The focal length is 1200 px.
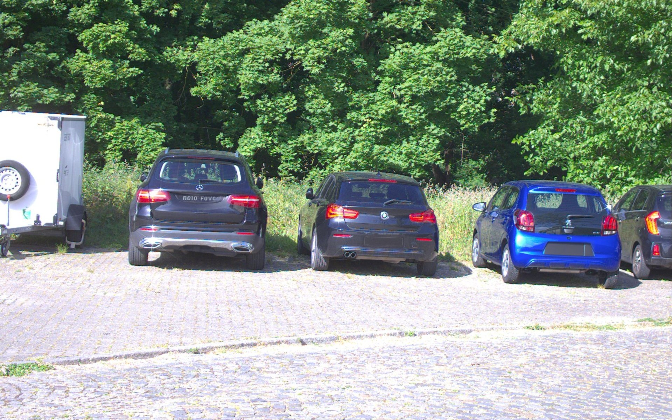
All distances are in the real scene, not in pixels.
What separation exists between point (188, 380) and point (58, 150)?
372 inches

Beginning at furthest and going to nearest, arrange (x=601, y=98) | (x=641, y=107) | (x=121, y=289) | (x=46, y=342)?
(x=601, y=98) → (x=641, y=107) → (x=121, y=289) → (x=46, y=342)

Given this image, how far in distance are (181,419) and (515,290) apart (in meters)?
9.24

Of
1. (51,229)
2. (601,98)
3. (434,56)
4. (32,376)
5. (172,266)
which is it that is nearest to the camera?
(32,376)

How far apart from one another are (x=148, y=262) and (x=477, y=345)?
692cm

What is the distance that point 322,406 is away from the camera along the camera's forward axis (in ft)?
25.3

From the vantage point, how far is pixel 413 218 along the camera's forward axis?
16.4 m

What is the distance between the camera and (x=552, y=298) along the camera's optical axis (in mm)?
15126

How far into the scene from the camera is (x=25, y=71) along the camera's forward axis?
27.1m

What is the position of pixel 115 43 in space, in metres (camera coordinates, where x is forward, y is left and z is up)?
(28.40, 5.17, 3.81)

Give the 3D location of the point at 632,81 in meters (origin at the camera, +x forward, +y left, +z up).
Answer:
(27.91, -6.96, 2.88)

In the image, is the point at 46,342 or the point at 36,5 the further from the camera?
the point at 36,5

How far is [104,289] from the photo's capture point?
538 inches

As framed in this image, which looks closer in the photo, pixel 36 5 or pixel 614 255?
pixel 614 255

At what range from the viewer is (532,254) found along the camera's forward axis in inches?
649

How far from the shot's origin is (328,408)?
24.8ft

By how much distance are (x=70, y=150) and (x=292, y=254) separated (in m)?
3.83

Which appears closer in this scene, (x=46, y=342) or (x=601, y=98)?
(x=46, y=342)

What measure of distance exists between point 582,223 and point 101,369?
30.6ft

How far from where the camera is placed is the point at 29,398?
771 cm

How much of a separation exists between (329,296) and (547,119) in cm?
2263

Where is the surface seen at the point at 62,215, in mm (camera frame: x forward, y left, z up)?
(17266, 3909, -132)

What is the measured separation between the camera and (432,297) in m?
14.5
